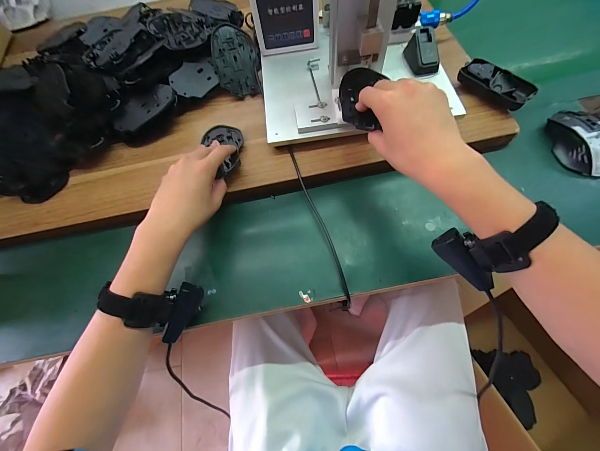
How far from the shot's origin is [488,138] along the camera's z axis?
39.6cm

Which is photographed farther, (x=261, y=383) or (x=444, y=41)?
(x=444, y=41)

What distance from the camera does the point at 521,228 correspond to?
8.82 inches

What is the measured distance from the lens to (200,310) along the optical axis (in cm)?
35.0

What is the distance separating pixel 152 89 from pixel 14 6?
2.001ft

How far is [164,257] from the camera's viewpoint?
29.2 centimetres

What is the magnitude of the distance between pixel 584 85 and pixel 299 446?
0.771 m

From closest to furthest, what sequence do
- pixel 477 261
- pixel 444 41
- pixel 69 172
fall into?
pixel 477 261
pixel 69 172
pixel 444 41

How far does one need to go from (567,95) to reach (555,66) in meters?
0.070

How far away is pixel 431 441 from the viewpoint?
1.188 feet

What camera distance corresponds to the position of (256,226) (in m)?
0.396

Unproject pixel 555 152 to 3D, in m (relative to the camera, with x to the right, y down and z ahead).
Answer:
(0.397, -0.114, 0.402)

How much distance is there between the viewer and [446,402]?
37.8cm

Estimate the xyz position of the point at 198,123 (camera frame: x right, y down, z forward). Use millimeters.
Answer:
(-182, -182, 461)

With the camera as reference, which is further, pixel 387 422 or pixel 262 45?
pixel 262 45

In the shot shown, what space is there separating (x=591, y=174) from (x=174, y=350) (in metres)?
1.221

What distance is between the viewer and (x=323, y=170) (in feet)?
1.305

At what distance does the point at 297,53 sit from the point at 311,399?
0.613 meters

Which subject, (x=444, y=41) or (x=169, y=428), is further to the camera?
(x=169, y=428)

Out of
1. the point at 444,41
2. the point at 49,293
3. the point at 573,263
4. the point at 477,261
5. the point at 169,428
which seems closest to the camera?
the point at 573,263

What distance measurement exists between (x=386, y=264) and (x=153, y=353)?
95.9 cm

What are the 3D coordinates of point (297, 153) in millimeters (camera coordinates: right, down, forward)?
(-4, -115, 414)

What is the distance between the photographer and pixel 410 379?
1.322 feet
